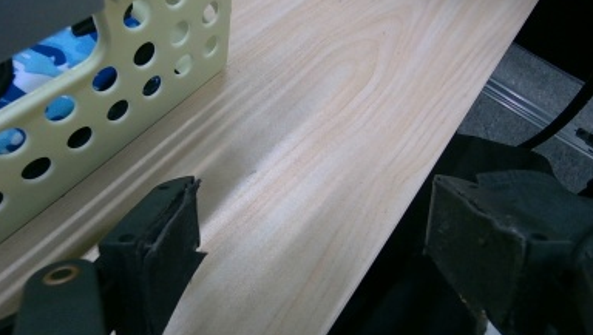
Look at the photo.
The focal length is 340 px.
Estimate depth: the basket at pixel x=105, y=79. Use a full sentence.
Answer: The distance between the lens and the basket at pixel x=105, y=79 is 10.0 cm.
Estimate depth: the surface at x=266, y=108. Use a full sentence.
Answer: The distance between the lens and the surface at x=266, y=108 is 15.2 cm.
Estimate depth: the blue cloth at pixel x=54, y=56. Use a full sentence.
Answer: The distance between the lens and the blue cloth at pixel x=54, y=56 is 11.6 cm.
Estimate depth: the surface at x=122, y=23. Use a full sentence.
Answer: The distance between the lens and the surface at x=122, y=23 is 8.8 cm.
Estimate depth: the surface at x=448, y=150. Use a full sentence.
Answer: The distance between the lens and the surface at x=448, y=150 is 29.3 cm.
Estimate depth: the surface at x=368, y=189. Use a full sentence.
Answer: The distance between the lens and the surface at x=368, y=189 is 14.2 cm.
